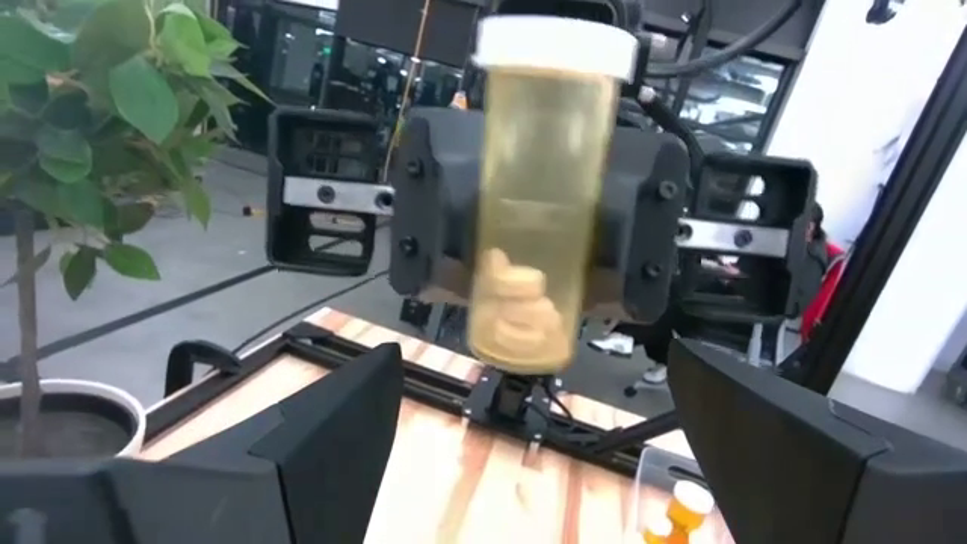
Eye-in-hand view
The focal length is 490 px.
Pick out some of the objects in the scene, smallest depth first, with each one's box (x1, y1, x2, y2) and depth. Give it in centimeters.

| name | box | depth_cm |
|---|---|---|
| green potted plant | [0, 0, 264, 458] | 23.5 |
| white plant pot | [0, 379, 147, 456] | 40.7 |
| clear plastic bin | [626, 447, 734, 544] | 64.9 |

